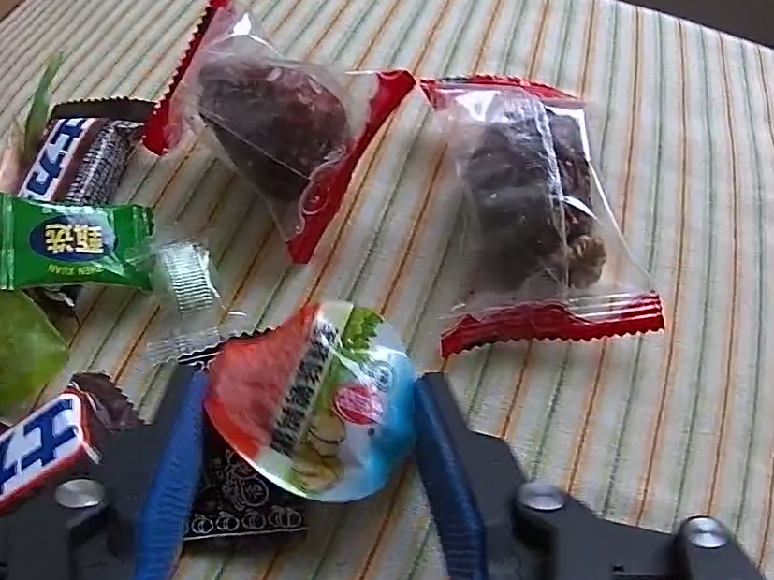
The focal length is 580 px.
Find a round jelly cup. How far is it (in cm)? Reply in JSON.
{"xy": [318, 398], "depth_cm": 10.9}
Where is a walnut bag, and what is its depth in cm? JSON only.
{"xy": [533, 201], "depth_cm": 12.3}
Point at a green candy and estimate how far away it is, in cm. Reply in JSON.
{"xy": [61, 243], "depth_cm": 14.0}
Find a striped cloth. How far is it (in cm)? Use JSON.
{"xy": [721, 304], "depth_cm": 12.5}
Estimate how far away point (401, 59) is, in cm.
19.1
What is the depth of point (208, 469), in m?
0.115
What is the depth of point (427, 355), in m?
0.133
